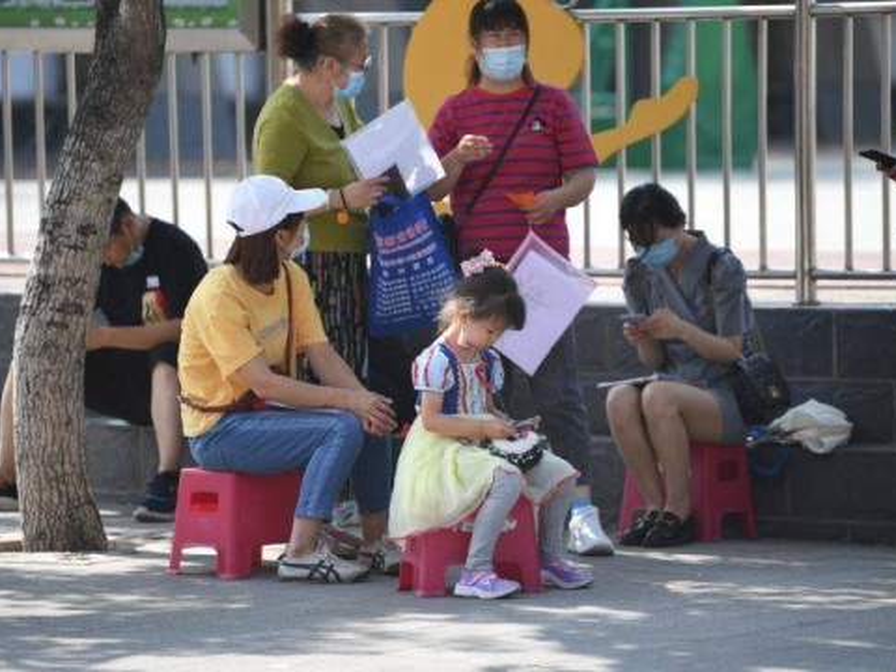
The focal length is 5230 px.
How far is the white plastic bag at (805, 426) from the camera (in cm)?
1982.8
